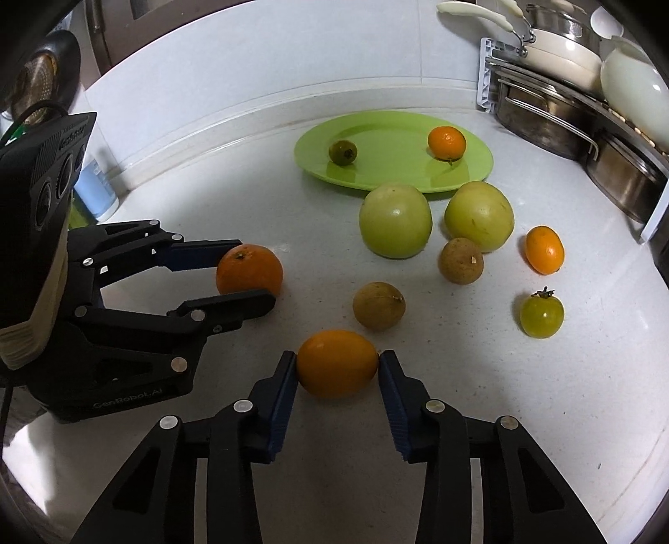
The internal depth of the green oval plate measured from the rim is 15 millimeters.
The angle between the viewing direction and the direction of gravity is 39°.
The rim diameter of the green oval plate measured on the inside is 196 millimeters.
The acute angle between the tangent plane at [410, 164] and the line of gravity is 90°.
